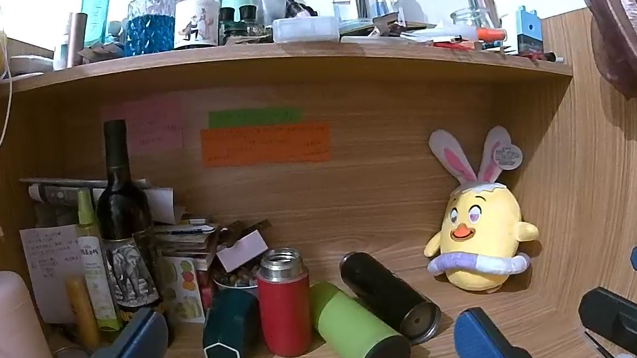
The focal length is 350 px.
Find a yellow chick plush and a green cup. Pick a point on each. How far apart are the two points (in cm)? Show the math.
Yellow chick plush: pixel (481, 233), depth ≈ 48.1 cm
Green cup: pixel (372, 347), depth ≈ 32.2 cm
Offset in the image plane ≈ 22.3 cm
Depth offset = 48.1 - 32.2 = 15.9 cm
Total distance = √(offset in the image plane² + depth offset²) = √(22.3² + 15.9²) = 27.4 cm
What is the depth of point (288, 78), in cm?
47.1
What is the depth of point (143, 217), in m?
0.37
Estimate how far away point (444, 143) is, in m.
0.56
